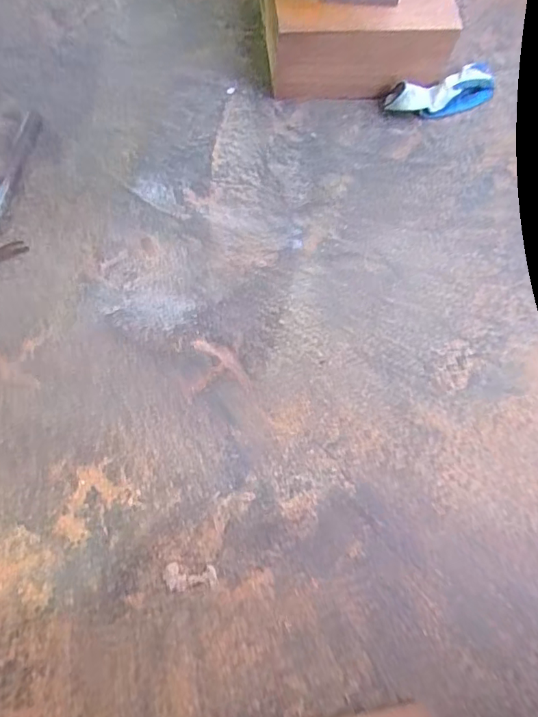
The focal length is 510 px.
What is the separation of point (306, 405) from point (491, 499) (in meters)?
0.25

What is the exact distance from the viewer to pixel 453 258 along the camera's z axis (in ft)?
2.44

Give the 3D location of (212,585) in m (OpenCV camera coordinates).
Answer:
(-0.064, 0.255, 0.572)

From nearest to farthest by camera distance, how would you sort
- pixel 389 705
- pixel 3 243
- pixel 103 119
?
pixel 389 705 < pixel 3 243 < pixel 103 119

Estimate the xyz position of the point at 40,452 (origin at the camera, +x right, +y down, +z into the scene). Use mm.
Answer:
(-280, 115, 624)

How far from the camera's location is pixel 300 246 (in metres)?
0.74

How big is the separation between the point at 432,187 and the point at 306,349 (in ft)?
1.11

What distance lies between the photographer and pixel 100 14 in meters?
0.92

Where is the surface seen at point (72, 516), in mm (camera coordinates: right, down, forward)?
(-230, 186, 596)

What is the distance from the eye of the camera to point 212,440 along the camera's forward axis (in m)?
0.63

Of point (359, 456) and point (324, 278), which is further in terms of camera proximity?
point (324, 278)

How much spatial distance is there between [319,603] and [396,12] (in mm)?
808

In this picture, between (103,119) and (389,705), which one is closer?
(389,705)

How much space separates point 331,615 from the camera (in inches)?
22.25

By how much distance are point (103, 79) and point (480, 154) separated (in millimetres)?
626

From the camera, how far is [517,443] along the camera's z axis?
25.56 inches

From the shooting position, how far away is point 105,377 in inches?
26.11

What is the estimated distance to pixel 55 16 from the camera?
880 millimetres

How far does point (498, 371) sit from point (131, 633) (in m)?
0.55

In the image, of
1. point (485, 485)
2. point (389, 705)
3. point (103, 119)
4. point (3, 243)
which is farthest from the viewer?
point (103, 119)

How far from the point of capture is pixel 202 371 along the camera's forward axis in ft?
2.17

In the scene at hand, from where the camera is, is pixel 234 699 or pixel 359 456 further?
pixel 359 456

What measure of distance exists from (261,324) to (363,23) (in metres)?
0.46
